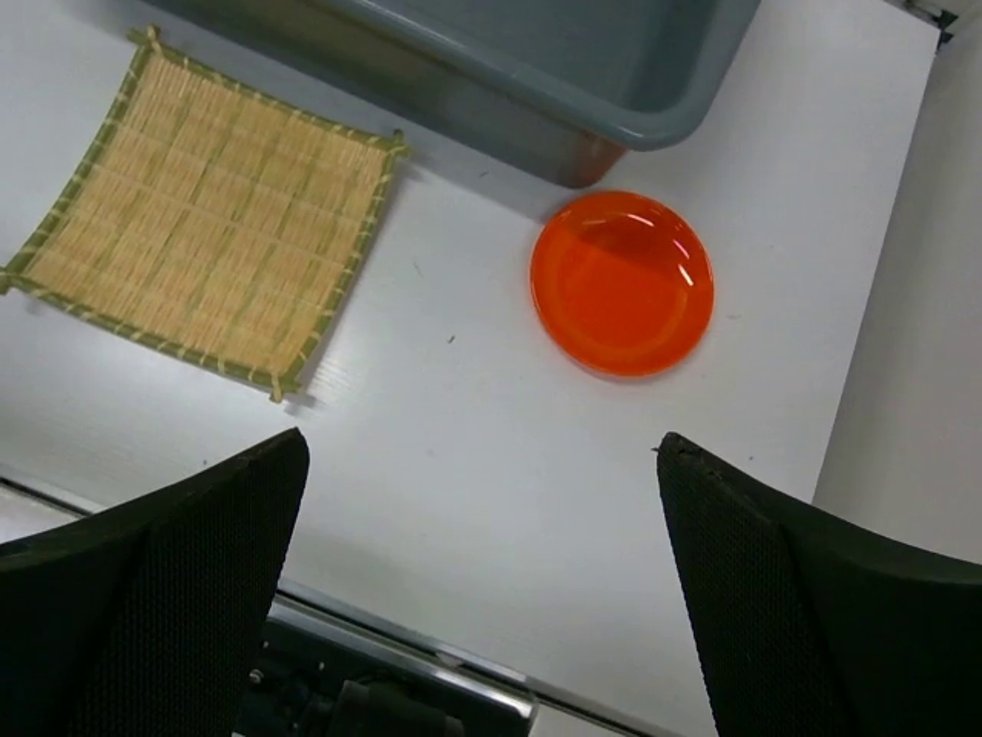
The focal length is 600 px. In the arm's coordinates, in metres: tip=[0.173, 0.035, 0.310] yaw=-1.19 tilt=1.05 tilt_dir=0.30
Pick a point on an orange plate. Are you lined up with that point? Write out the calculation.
Orange plate: pixel (622, 275)
Where the gripper would land if lowered vertically: (440, 461)
Offset right in the picture: about 0.143 m
Offset up in the picture: about 0.151 m
Picture right, in the arm's axes = (cos(yaw), sin(yaw)) = (cos(-1.19), sin(-1.19)) = (0.372, -0.928)
Picture up, in the arm's axes = (-sin(yaw), cos(yaw)) = (0.928, 0.372)
Move = offset right * picture right + offset up * picture up = 0.143 * (0.372, -0.928) + 0.151 * (0.928, 0.372) = (0.193, -0.077) m
Goal = tip + move = (0.173, 0.035) + (0.193, -0.077) = (0.366, -0.042) m
Distance to move = sqrt(0.193^2 + (-0.077)^2) = 0.208 m
Lined up (within 0.02 m)? 0.208 >= 0.02, so no
